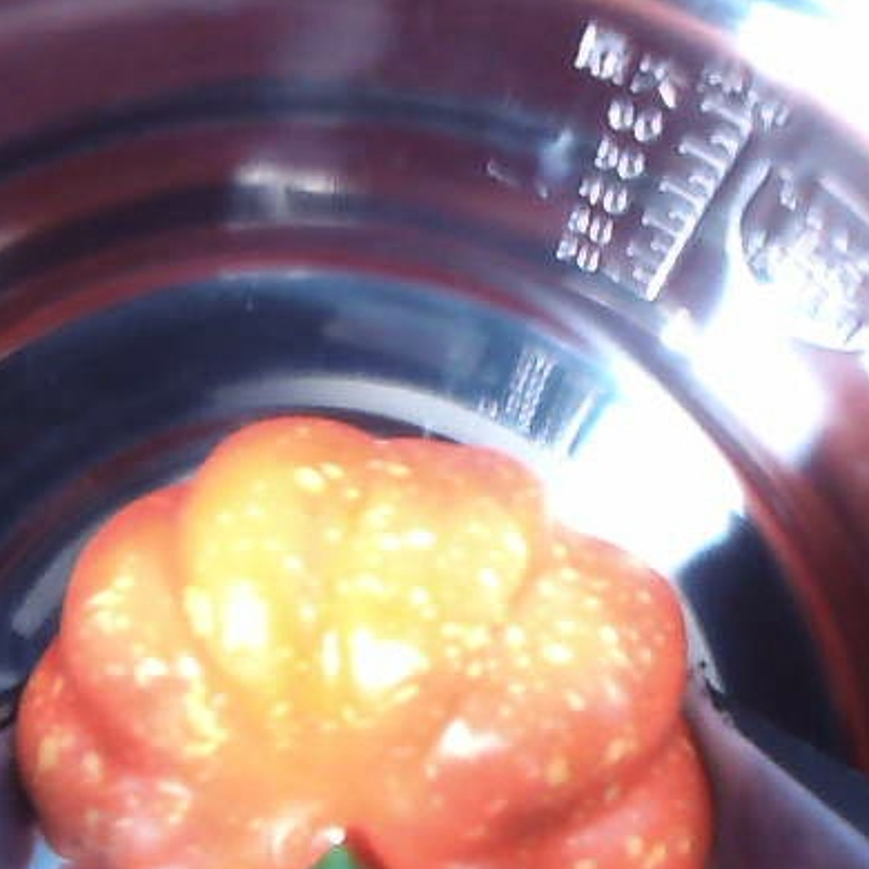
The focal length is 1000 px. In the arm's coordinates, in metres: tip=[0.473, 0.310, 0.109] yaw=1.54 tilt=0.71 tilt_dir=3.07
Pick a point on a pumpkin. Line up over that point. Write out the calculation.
Pumpkin: at (362, 736)
Where the gripper would land: (364, 706)
Offset right in the picture ≈ -0.002 m
Offset up in the picture ≈ -0.008 m
Picture right, in the arm's axes = (cos(yaw), sin(yaw)) = (cos(1.54), sin(1.54)) = (0.031, 1.000)
Picture up, in the arm's axes = (-sin(yaw), cos(yaw)) = (-1.000, 0.031)
Move = offset right * picture right + offset up * picture up = -0.002 * (0.031, 1.000) + (-0.008) * (-1.000, 0.031) = (0.008, -0.002) m
New position = tip + move = (0.473, 0.310) + (0.008, -0.002) = (0.481, 0.308) m
Distance to move = sqrt(0.008^2 + (-0.002)^2) = 0.008 m
Lined up before the move (within 0.02 m)? 0.008 < 0.02, so yes
